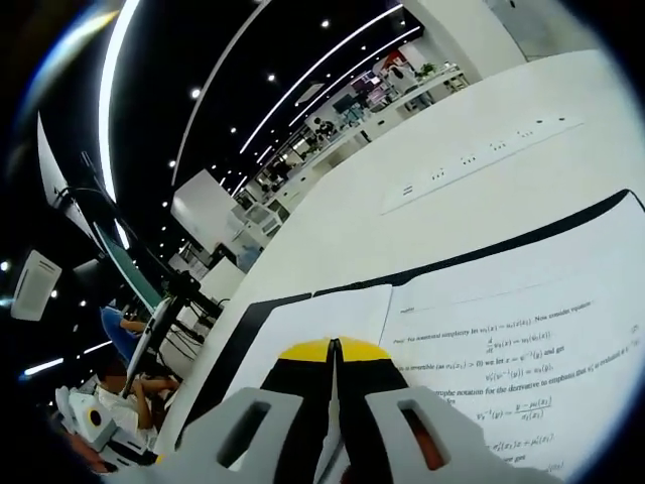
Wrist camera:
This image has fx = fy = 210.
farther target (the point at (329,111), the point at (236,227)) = The point at (329,111).
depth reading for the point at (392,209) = 25 centimetres.
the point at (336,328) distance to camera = 16 centimetres.
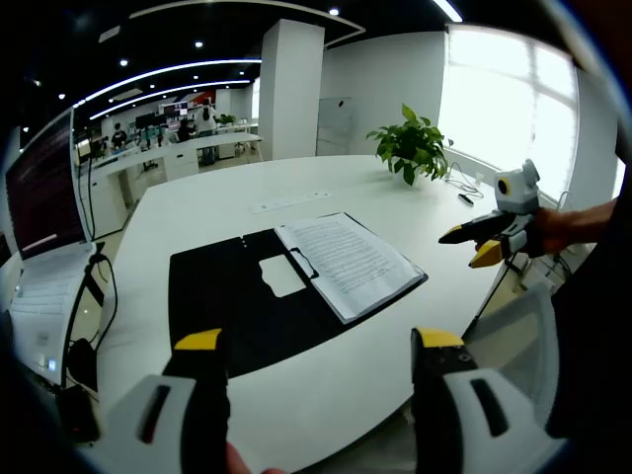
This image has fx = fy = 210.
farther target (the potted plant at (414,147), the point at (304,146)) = The point at (304,146).
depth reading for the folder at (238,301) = 32 centimetres.
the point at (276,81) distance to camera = 217 centimetres.
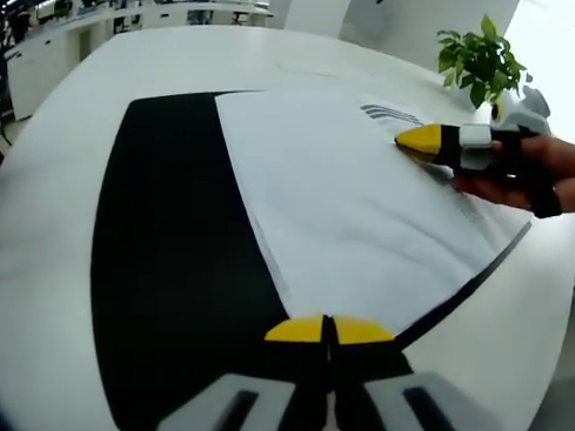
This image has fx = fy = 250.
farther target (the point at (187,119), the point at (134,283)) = The point at (187,119).
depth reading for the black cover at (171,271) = 13 centimetres.
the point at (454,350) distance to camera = 12 centimetres.
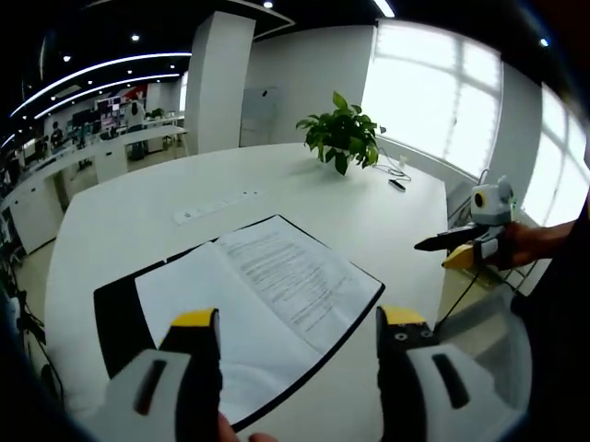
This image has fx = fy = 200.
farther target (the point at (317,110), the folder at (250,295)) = The point at (317,110).
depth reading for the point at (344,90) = 213 centimetres.
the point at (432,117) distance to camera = 161 centimetres.
